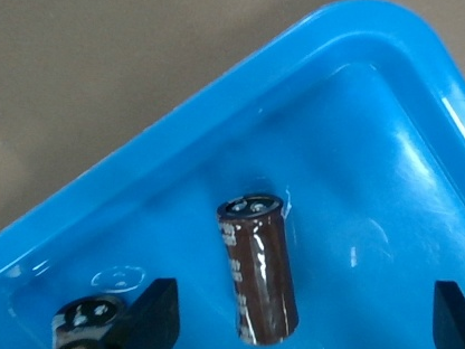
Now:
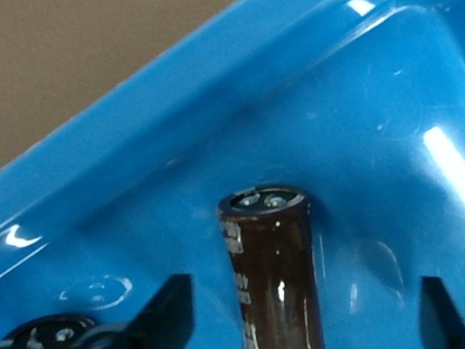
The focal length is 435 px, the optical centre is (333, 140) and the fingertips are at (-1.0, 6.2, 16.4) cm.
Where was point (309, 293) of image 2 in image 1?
[284, 272]
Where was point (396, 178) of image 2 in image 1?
[348, 185]
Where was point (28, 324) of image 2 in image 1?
[72, 304]
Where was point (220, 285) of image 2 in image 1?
[218, 269]
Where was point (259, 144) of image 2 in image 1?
[247, 162]
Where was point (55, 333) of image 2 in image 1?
[94, 309]
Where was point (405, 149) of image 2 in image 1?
[354, 164]
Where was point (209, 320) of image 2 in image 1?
[210, 295]
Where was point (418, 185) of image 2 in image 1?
[365, 190]
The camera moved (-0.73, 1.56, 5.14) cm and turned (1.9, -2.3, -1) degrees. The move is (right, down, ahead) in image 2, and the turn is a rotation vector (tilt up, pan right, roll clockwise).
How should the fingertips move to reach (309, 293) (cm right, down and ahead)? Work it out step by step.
Match in image 1: (284, 272)
Lens distortion: small
Without the rotation = (284, 272) rotated by (-1.9, 2.3, 1) degrees = (299, 287)
Shift in x = 299 - 309 = -10 px
Pixels from centre = 299 - 333 = -34 px
Depth = (focal length × move right - pixels from centre × move ahead) / shift = (435 × (-0.73) - (-34) × 5.14) / (-10) = (-317.55 - (-174.76)) / (-10) = -142.79 / (-10) = 14.3 cm
Right of the camera = (x - centre x) × depth / focal length = (309 - 333) × 14.3 / 435 = -0.8 cm
Down from the camera = (y - centre y) × depth / focal length = (293 - 140) × 14.3 / 435 = 5.0 cm
From the fingertips = (right, down, depth) - fingertips = (-0.8, 5.0, 14.3) - (-1.0, 6.2, 16.4) = (0.2, -1.2, -2.1) cm
Would closing now pinch that exact spot? maybe
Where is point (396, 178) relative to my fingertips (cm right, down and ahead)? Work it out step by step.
Match in image 1: (348, 185)
Lens distortion: small
Without the rotation = (348, 185) rotated by (-1.9, 2.3, 1) degrees = (365, 200)
Shift in x = 365 - 396 = -31 px
Pixels from centre = 365 - 333 = 32 px
Depth = (focal length × move right - pixels from centre × move ahead) / shift = (435 × (-0.73) - 32 × 5.14) / (-31) = (-317.55 - 164.48) / (-31) = -482.03 / (-31) = 15.5 cm
Right of the camera = (x - centre x) × depth / focal length = (396 - 333) × 15.5 / 435 = 2.2 cm
Down from the camera = (y - centre y) × depth / focal length = (178 - 140) × 15.5 / 435 = 1.4 cm
From the fingertips = (right, down, depth) - fingertips = (2.2, 1.4, 15.5) - (-1.0, 6.2, 16.4) = (3.2, -4.8, -0.9) cm
Would closing now pinch that exact spot? no
